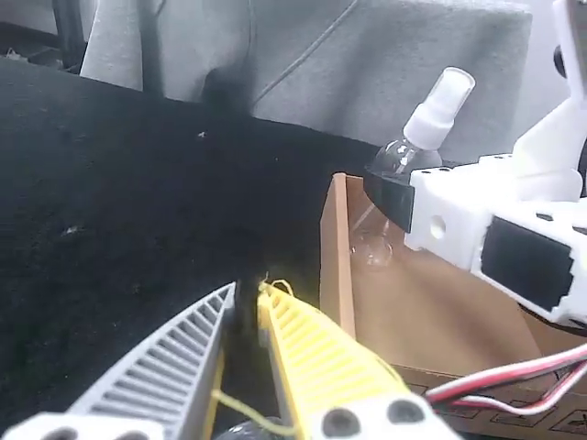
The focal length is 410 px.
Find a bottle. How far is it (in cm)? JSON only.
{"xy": [415, 151], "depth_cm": 25.9}
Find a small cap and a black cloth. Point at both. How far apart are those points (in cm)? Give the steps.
Small cap: pixel (426, 128), depth ≈ 24.9 cm
Black cloth: pixel (141, 199), depth ≈ 33.7 cm
Offset in the image plane ≈ 20.4 cm
Depth offset = 33.7 − 24.9 = 8.8 cm
Distance = √(offset in the image plane² + depth offset²) = √(20.4² + 8.8²) = 22.2 cm
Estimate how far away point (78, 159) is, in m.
0.361
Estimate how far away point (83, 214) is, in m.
0.313
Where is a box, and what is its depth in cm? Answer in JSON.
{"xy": [428, 316], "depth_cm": 28.2}
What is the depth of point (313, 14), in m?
0.478
